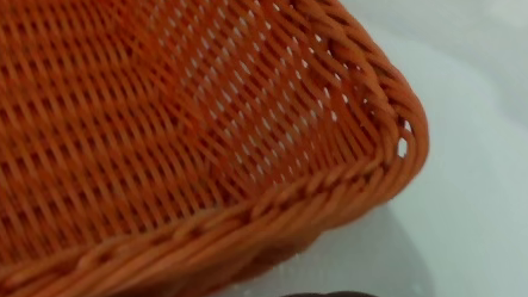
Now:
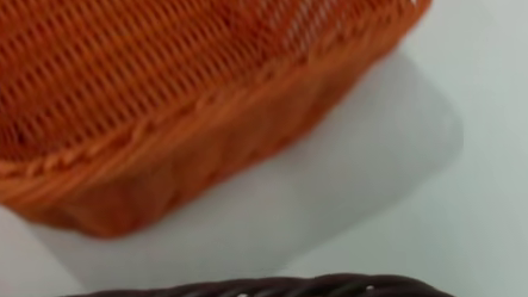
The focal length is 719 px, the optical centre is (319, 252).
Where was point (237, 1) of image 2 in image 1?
[191, 102]
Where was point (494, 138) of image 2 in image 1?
out of view
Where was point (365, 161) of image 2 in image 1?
out of view
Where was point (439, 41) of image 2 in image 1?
[421, 186]
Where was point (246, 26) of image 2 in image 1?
[196, 133]
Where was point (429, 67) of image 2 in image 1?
[406, 216]
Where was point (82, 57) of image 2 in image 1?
out of view
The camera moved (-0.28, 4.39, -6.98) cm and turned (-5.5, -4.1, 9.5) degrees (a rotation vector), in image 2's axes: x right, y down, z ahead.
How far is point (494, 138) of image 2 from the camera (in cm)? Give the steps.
Same point in image 1: out of view, so can't triangulate
Depth ≈ 36.5 cm
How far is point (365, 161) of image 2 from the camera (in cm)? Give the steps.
Same point in image 1: out of view, so can't triangulate
Depth ≈ 35.0 cm
